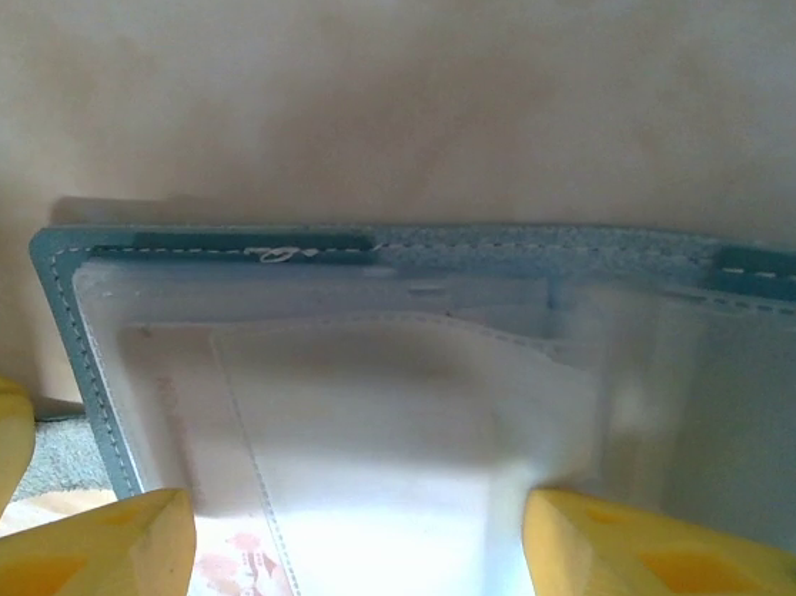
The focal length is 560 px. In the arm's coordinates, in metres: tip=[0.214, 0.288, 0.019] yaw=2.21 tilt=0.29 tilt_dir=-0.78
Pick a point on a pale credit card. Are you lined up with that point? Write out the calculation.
Pale credit card: pixel (373, 496)
Where the gripper would land: (365, 504)
Error right in the image ≈ 0.001 m
Error up in the image ≈ 0.002 m
Image right, in the arm's axes = (cos(yaw), sin(yaw)) = (cos(2.21), sin(2.21)) = (-0.597, 0.803)
Image up, in the arm's axes = (-sin(yaw), cos(yaw)) = (-0.803, -0.597)
Move = error right × image right + error up × image up = 0.001 × (-0.597, 0.803) + 0.002 × (-0.803, -0.597) = (-0.002, 0.000) m
Goal = tip + move = (0.214, 0.288) + (-0.002, 0.000) = (0.212, 0.288) m
Distance to move = √((-0.002)² + 0.000²) = 0.002 m
Lined up (within 0.02 m)? 0.002 < 0.02, so yes
